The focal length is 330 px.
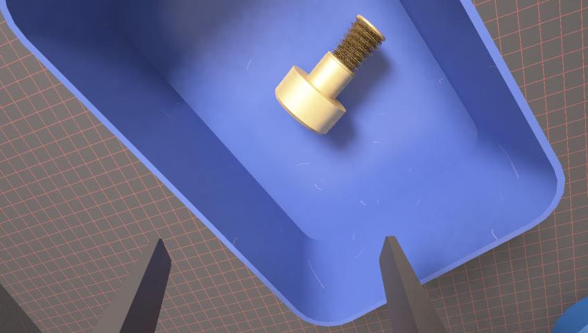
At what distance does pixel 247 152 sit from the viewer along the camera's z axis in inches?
8.66

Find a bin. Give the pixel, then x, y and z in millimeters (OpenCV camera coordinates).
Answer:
(290, 186), at (-3, 14, 228)

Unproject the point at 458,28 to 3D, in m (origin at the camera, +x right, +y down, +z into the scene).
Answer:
(0.066, -0.055, 0.132)

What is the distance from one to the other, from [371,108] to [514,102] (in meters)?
0.085

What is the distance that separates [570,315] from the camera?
25.6 cm

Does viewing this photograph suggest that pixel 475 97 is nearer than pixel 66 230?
Yes

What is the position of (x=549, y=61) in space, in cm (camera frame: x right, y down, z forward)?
(14.8, -6.1, 19.1)

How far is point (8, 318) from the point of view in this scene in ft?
5.277

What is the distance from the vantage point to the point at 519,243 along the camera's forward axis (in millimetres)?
239

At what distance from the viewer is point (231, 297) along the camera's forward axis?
27.4 centimetres

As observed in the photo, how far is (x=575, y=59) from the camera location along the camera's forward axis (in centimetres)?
19.0

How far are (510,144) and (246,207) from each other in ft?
0.472

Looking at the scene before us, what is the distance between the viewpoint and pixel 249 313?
0.279 meters

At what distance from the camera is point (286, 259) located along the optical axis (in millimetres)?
197

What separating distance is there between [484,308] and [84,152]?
1.060 ft

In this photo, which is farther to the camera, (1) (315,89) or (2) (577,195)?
(2) (577,195)

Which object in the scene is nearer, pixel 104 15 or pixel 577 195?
pixel 104 15

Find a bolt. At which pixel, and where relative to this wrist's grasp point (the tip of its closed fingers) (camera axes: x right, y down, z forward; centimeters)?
(327,79), offset (2.4, -7.3, 5.8)

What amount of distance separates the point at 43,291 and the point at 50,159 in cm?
12.8
